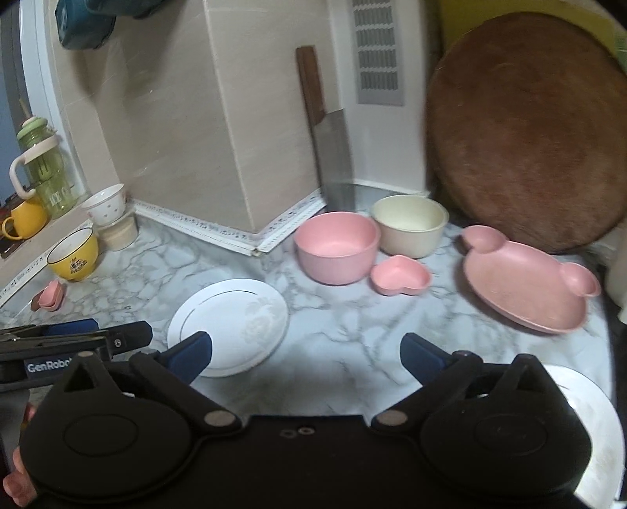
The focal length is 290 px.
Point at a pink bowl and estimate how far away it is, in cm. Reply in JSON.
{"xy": [337, 247], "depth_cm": 43.9}
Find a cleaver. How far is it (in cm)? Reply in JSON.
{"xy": [329, 157], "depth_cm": 42.4}
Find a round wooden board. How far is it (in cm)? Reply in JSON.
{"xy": [525, 129], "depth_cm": 28.1}
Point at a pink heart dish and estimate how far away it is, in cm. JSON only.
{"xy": [400, 276], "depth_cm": 38.3}
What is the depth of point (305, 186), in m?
0.429
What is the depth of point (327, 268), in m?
0.357
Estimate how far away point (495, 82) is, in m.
0.264
